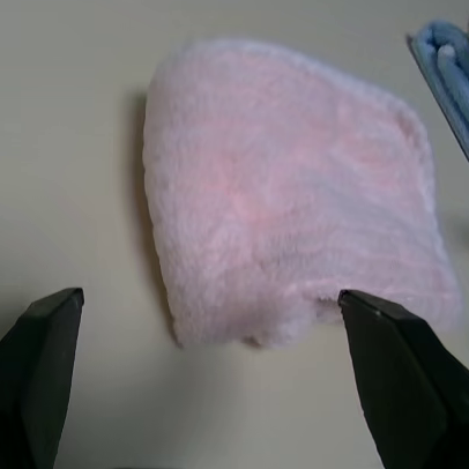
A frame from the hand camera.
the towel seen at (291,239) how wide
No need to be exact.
For the towel seen at (291,239), the width is 12 centimeters.
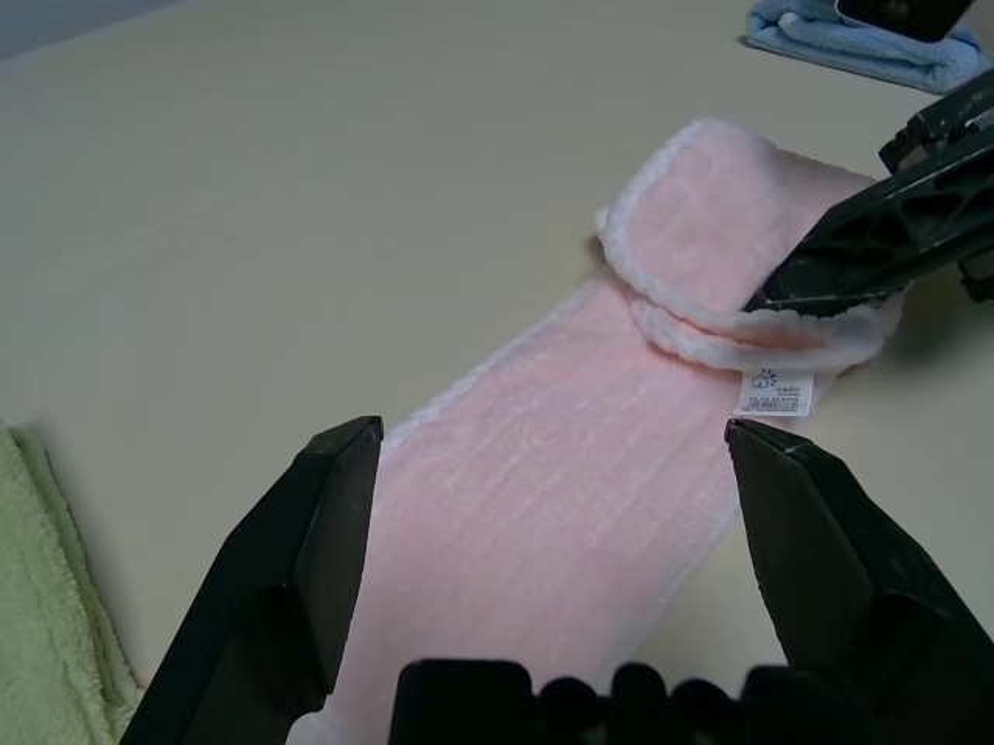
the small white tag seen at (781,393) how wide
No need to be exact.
For the small white tag seen at (781,393), the width is 3 centimeters.
